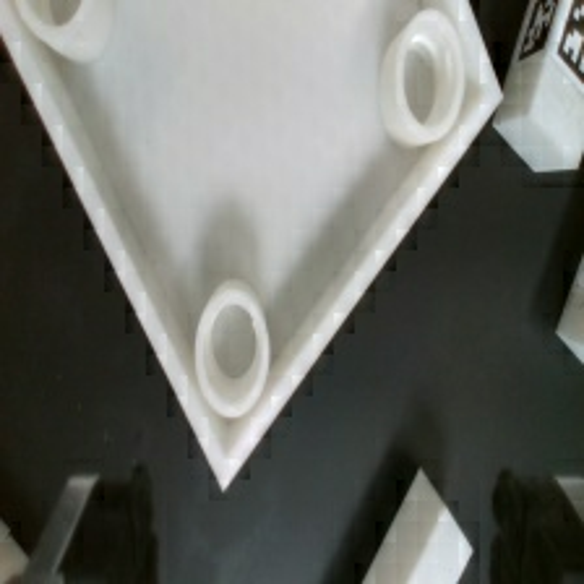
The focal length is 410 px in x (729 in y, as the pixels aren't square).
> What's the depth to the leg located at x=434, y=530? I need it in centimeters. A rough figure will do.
21 centimeters
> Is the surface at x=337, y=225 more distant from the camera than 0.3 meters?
No
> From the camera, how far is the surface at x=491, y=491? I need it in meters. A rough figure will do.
0.24 meters
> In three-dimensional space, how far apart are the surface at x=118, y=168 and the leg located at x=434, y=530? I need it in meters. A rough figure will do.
0.18 meters
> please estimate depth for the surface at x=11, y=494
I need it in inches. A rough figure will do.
8 inches
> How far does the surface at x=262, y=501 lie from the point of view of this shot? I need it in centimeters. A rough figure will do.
22 centimeters
